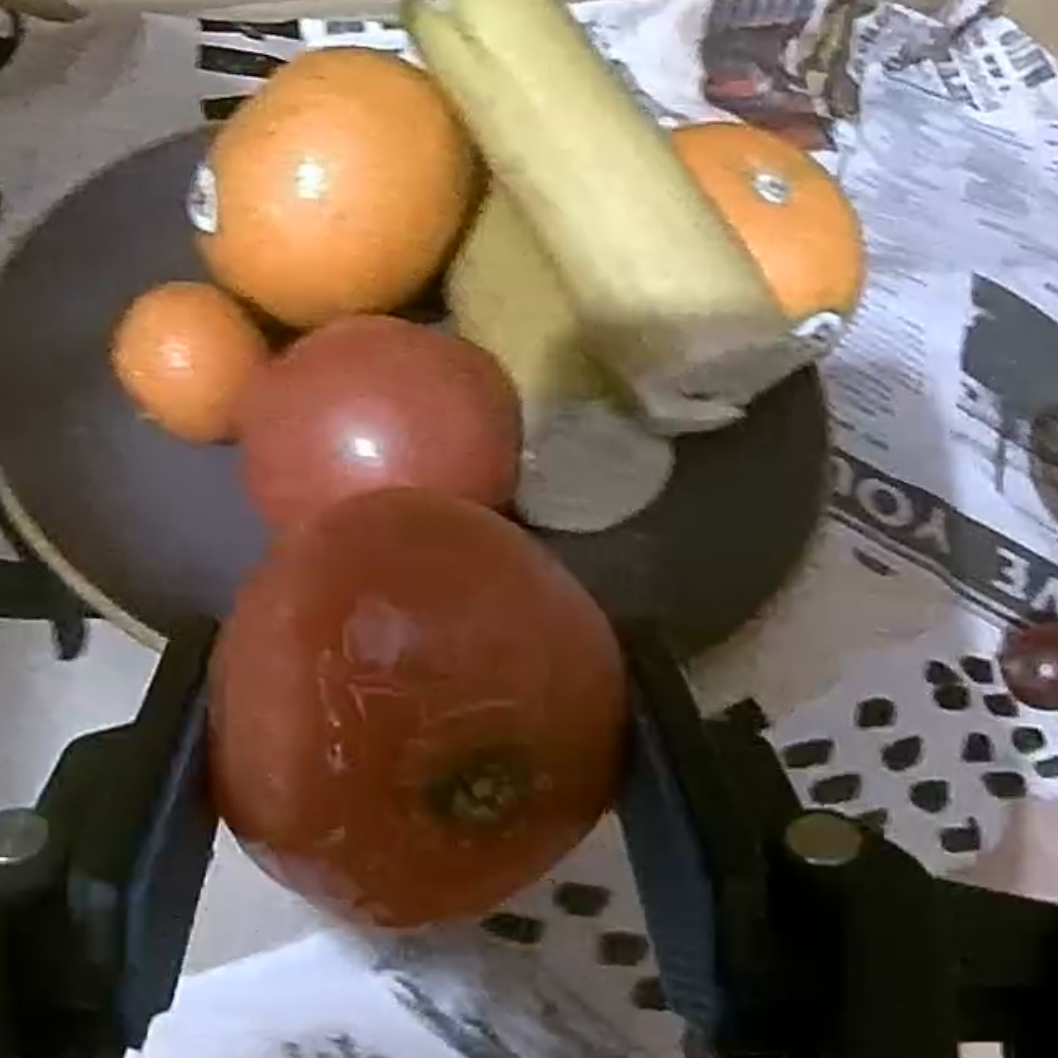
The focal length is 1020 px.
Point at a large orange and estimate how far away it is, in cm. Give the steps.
Location: (334, 188)
Endpoints: (250, 100), (427, 291)
Span in pixels = sqrt((427 - 250)^2 + (291 - 100)^2) = 260 px
Actual span: about 5.7 cm
Distance = focal length * actual span / span in pixels = 1020 * 5.7 / 260 = 22.4 cm
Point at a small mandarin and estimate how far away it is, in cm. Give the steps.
Location: (189, 357)
Endpoints: (159, 427), (214, 286)
Span in pixels = sqrt((214 - 159)^2 + (427 - 286)^2) = 151 px
Actual span: about 3.0 cm
Distance = focal length * actual span / span in pixels = 1020 * 3.0 / 151 = 20.3 cm
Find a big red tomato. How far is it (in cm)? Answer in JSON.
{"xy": [422, 705], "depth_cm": 8.9}
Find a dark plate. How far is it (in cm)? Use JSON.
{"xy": [40, 378], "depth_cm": 21.0}
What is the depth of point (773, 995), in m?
0.065
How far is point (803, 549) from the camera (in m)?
0.196
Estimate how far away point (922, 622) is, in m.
0.209
